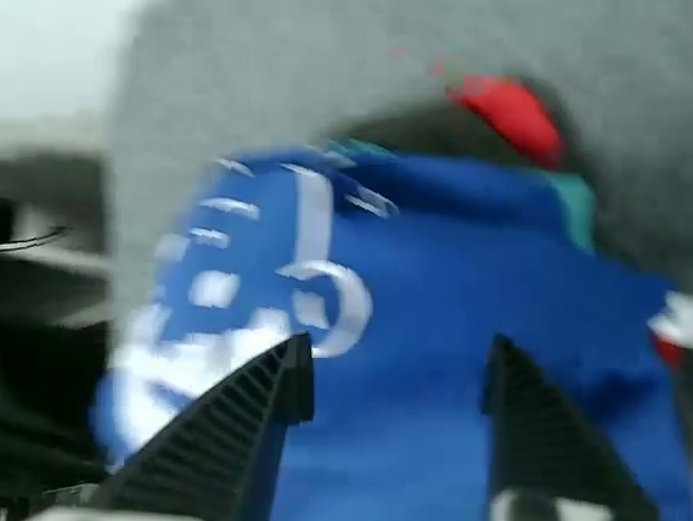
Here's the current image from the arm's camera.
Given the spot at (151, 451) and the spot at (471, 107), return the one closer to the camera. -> The spot at (151, 451) is nearer.
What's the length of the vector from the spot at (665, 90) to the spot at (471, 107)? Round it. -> Roughly 0.07 m.
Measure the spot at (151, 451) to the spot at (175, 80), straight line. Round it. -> My estimate is 0.31 m.
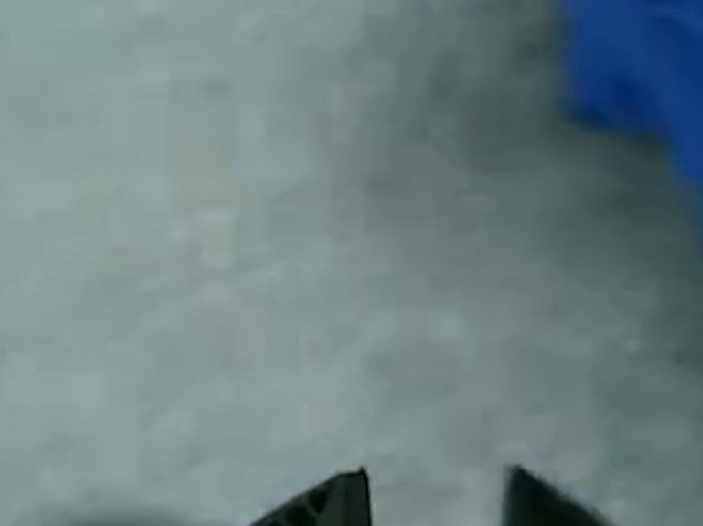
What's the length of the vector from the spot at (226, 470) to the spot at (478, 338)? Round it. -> Roughly 0.07 m.
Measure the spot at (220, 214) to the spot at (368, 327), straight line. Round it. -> My estimate is 0.04 m.
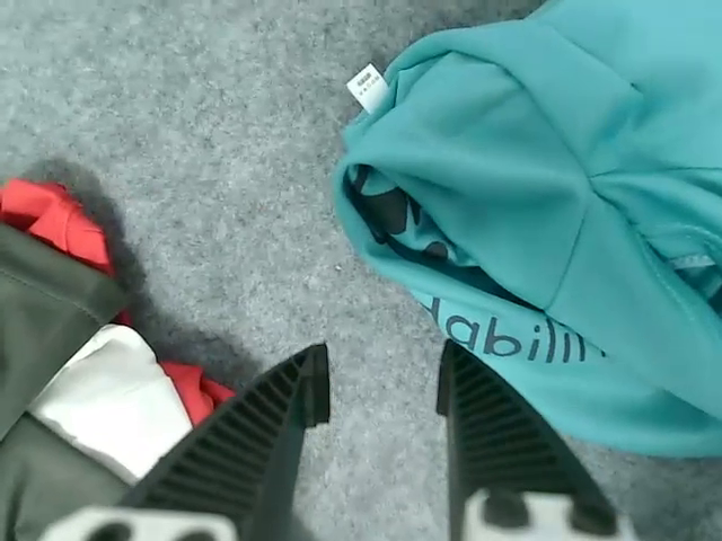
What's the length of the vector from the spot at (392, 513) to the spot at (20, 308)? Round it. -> Roughly 0.17 m.
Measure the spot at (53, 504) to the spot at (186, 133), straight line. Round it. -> My estimate is 0.15 m.
